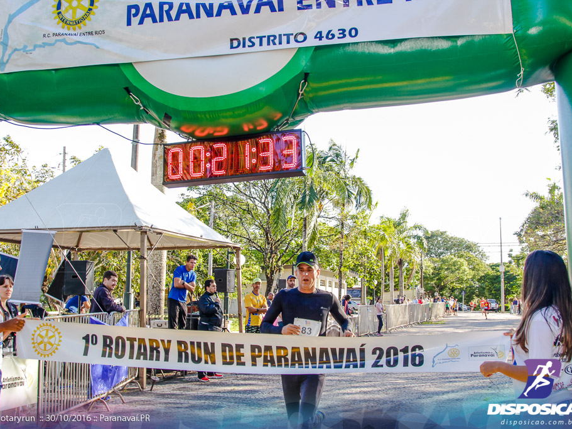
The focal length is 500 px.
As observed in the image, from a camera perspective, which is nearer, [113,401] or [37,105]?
[37,105]

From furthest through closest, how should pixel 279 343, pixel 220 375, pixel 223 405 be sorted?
pixel 220 375 > pixel 223 405 > pixel 279 343

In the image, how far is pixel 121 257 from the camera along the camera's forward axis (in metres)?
25.7

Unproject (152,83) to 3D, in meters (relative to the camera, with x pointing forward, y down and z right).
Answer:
(4.38, -1.15, -1.17)

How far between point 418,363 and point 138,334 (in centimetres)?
232

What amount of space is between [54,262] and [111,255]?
626 cm

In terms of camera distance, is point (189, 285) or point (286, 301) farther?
point (189, 285)

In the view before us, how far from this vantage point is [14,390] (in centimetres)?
532

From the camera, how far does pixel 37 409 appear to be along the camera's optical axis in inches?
223

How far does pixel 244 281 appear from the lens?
3582 cm

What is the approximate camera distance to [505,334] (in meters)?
3.68

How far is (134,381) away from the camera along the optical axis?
8.70m

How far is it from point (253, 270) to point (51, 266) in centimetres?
1753

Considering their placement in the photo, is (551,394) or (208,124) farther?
(208,124)

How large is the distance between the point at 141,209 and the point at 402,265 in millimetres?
51367

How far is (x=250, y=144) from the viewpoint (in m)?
4.51

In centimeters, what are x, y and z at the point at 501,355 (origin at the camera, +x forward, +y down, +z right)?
(371, 105, 160)

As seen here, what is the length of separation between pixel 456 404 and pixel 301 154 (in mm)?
4835

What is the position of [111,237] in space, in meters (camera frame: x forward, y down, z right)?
(12.13, 0.55, -4.24)

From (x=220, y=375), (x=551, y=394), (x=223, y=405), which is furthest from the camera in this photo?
(x=220, y=375)

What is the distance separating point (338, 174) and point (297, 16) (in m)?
20.8

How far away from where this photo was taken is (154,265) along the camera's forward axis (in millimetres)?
14312

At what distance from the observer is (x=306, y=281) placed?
458 centimetres
